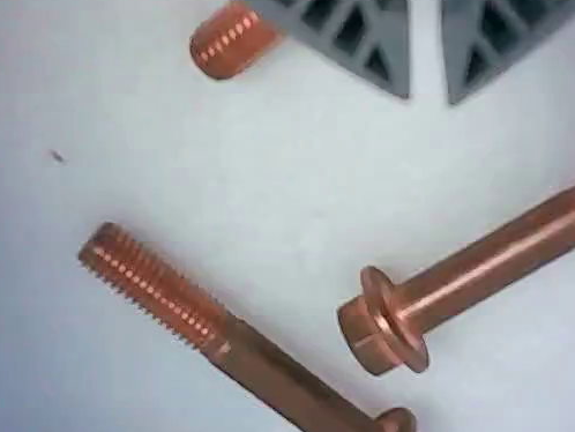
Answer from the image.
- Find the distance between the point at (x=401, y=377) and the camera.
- 166mm
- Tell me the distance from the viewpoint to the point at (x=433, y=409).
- 162mm
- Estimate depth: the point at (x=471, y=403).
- 163mm
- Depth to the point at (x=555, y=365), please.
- 168mm
